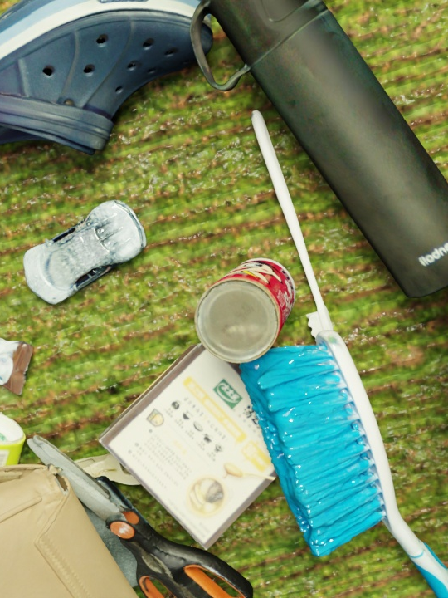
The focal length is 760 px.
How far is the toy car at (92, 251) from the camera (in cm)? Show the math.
Opposite edges: (27, 285), (138, 218)
Real size ≈ 10.0 cm
Size in the image = √((138 − 27)² + (285 − 218)²) = 130 px
Depth = focal length × real size / size in the image = 760 × 10.0 / 130 = 58.5 cm
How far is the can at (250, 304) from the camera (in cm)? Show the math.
Opposite edges: (270, 259), (219, 358)
Real size ≈ 7.7 cm
Size in the image = √((270 − 219)² + (358 − 259)²) = 111 px
Depth = focal length × real size / size in the image = 760 × 7.7 / 111 = 52.7 cm
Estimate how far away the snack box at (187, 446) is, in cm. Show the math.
Opposite edges: (148, 388), (256, 498)
Real size ≈ 11.6 cm
Size in the image = √((256 − 148)² + (498 − 388)²) = 154 px
Depth = focal length × real size / size in the image = 760 × 11.6 / 154 = 57.2 cm
